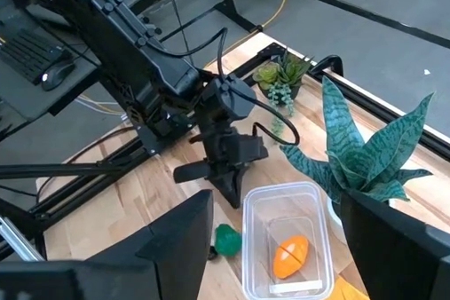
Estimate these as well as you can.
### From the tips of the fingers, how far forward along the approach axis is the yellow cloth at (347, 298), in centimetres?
21.2

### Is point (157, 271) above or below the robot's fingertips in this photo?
below

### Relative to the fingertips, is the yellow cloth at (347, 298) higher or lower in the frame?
lower

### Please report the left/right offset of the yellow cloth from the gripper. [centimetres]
12.3 right

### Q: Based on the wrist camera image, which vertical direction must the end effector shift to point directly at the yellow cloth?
down

